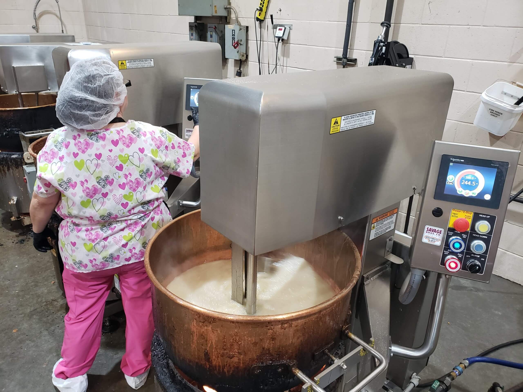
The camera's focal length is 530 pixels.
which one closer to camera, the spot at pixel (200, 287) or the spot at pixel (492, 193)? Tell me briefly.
Looks like the spot at pixel (492, 193).
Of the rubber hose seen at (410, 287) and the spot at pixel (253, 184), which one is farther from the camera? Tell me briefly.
The rubber hose seen at (410, 287) is the more distant one.
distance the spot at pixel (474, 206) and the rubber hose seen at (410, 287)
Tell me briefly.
Somewhere around 38 cm.
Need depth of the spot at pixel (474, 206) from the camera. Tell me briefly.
The depth is 172 cm.
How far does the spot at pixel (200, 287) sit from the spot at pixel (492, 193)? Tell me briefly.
117 cm or so.
